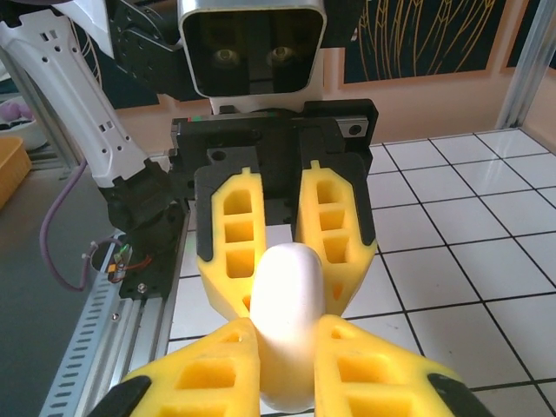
Operator: Let me know the depth of the charging case seen at (287, 300). [centimeters] Return JSON.
Robot: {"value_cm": 8.7}
Operator: How far is the surface at (539, 180) from me, looking through this camera? [centimeters] Return JSON.
Robot: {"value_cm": 60.3}
Operator: quick check: the surface at (346, 326) or the surface at (477, 329) closer to cam? Return JSON.
Robot: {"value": "surface at (346, 326)"}
Operator: Camera-to-surface at (192, 260) range? [centimeters] Return JSON.
Robot: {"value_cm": 52.9}
